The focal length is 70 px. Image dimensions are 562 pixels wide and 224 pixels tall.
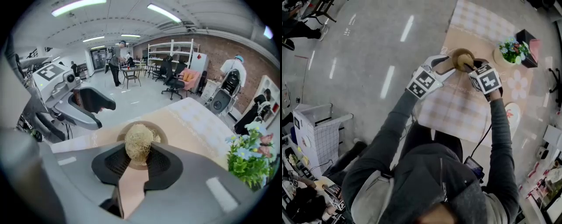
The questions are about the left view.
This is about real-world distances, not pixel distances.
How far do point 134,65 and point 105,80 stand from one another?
305.7 centimetres

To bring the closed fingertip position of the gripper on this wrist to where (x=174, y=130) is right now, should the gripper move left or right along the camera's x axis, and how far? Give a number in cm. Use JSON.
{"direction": "right", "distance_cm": 13.5}

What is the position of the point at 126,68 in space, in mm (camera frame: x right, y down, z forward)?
(-491, -1509, 2196)

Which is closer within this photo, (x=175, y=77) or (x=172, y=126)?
(x=172, y=126)

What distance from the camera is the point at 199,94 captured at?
2.098 m

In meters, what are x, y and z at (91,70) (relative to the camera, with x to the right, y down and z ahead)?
(-4.534, -3.697, 4.904)

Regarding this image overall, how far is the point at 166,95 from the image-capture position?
6.627 feet

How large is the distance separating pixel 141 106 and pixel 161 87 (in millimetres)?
1451

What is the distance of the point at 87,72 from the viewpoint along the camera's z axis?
13.568 ft

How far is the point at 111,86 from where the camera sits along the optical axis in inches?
103.05

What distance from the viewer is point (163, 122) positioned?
250mm

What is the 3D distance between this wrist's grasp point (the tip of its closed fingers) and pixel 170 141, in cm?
14.5

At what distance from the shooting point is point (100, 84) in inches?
115.44

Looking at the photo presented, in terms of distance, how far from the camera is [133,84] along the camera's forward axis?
8.731 feet

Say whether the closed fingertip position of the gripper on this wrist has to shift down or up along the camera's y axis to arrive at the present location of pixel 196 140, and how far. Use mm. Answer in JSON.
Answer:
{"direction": "down", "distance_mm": 59}

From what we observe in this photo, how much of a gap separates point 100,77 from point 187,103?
5282 mm

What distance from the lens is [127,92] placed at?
2.184 meters

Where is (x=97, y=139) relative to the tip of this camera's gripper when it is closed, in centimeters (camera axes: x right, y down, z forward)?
(-13.9, 5.0, 8.8)

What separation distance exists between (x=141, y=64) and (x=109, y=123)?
511.0 centimetres

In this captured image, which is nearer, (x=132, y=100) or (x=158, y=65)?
(x=132, y=100)

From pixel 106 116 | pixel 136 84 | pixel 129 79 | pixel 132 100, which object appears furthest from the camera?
pixel 136 84

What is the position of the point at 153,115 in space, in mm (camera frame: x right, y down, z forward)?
(58, 26, 279)

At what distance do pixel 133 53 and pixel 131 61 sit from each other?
1308 millimetres

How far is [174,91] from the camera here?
193.3 cm

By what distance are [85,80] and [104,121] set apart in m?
5.133

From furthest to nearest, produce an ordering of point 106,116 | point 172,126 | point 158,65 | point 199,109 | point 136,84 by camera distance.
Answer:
point 158,65, point 136,84, point 106,116, point 199,109, point 172,126
